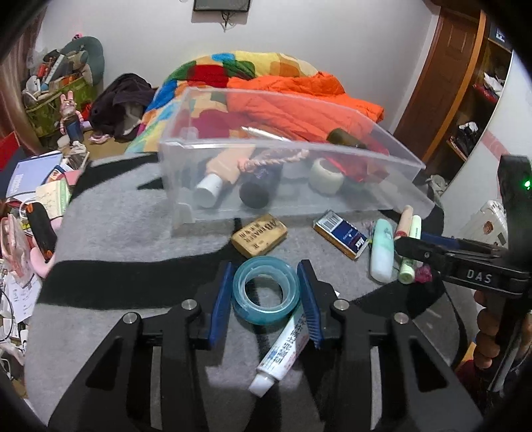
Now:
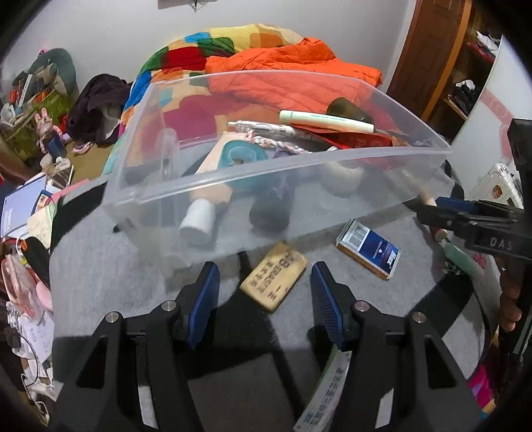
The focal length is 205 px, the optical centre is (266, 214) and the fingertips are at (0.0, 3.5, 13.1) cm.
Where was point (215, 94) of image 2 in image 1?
[232, 112]
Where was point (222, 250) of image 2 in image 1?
[222, 215]
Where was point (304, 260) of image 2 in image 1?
[284, 228]
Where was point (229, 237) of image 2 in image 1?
[229, 208]
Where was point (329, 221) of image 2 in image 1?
[309, 210]
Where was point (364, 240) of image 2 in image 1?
[337, 225]
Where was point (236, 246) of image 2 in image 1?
[233, 213]
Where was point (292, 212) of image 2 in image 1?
[277, 198]
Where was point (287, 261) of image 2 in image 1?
[271, 226]
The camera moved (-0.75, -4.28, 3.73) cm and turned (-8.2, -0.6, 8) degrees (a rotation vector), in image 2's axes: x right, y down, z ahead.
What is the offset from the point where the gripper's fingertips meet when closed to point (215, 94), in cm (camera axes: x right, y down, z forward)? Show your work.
Same point in image 1: (232, 112)
Lens distortion: too large to triangulate
Estimated depth ≈ 17.7 cm
Right of the camera ≈ -5.1 cm
Down from the camera ≈ -12.2 cm
Offset = (right, down, depth) - fingertips = (-5.1, -12.2, 17.7) - (0.0, 3.5, 13.1) = (-5.1, -15.7, 4.6) cm
If I closed now, would that point be between the fingertips? no
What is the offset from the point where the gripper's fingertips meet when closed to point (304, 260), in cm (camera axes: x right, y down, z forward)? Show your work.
Same point in image 1: (284, 228)
Lens distortion: small
Without the rotation = (284, 228) rotated by (8.2, 0.6, -8) degrees = (286, 196)
Shift in y = 196 - 260 = -64 px
Pixels from centre = 196 - 214 = -18 px
Depth = (focal length × move down - pixels from centre × move ahead) / shift = (205 × (-4.28) - (-18) × 3.73) / (-64) = (-877.4 - (-67.14)) / (-64) = -810.26 / (-64) = 12.7 cm
Right of the camera = (x - centre x) × depth / focal length = (304 - 266) × 12.7 / 205 = 2.4 cm
Down from the camera = (y - centre y) × depth / focal length = (260 - 214) × 12.7 / 205 = 2.8 cm
Offset = (right, down, depth) - fingertips = (2.4, 2.8, 12.7) - (0.0, 3.5, 13.1) = (2.4, -0.7, -0.4) cm
If I closed now, would that point be between the fingertips? maybe
